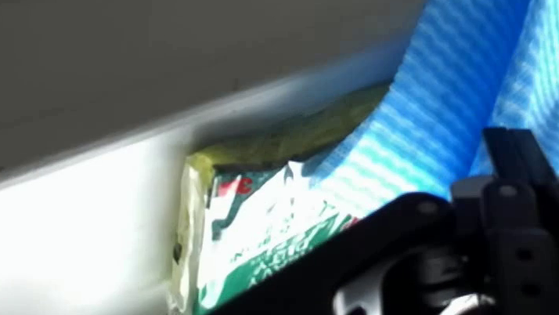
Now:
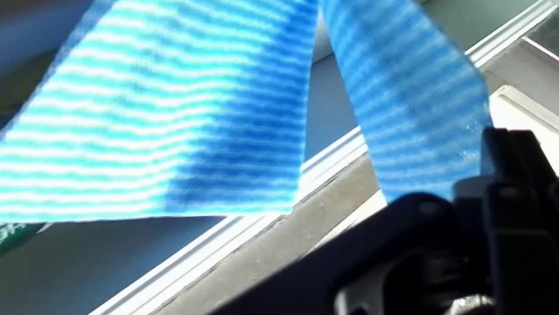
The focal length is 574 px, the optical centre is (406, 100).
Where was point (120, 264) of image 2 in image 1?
hidden
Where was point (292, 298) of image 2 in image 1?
on the gripper
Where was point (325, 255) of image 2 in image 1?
on the gripper
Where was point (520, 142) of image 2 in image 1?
on the gripper
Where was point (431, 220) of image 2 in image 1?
on the gripper
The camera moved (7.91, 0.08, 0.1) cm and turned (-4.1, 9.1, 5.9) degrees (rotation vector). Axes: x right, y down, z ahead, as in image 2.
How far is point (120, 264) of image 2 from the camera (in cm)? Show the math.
Match in image 1: hidden, so can't triangulate
Depth by eye ~ 24.4 cm
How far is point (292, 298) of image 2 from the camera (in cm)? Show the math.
Match in image 1: it moves with the camera, so can't triangulate
Depth by eye ~ 9.2 cm
